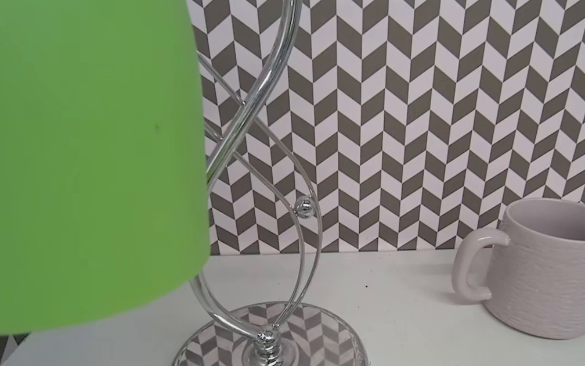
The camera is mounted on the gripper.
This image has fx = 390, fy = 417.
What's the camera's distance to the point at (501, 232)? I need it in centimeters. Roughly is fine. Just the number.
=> 34
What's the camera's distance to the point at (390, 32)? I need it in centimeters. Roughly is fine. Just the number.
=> 43
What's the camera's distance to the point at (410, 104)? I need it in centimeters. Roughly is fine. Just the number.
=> 45
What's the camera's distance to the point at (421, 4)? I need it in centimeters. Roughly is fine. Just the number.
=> 42
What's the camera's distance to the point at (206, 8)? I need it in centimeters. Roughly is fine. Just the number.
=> 43
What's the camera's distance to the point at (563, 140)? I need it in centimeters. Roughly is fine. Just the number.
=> 45
